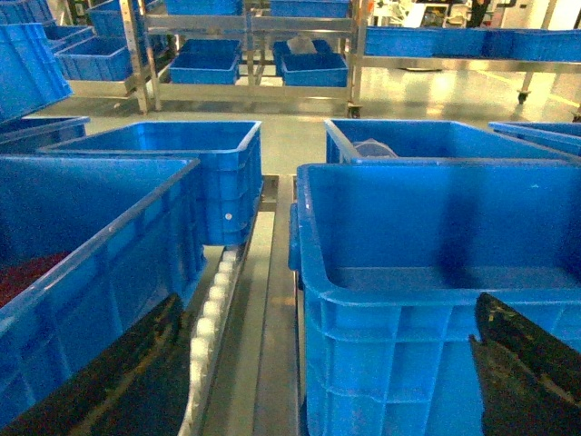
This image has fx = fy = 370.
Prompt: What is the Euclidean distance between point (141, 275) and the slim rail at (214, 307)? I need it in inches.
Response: ~5.7 in

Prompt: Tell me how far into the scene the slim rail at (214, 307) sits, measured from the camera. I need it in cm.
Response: ~47.2 cm

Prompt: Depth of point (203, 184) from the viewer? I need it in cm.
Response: ~57.8 cm

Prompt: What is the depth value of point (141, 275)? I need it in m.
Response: ~0.344 m

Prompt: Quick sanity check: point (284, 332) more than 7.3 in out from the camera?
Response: yep

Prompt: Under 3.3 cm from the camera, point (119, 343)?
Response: nope

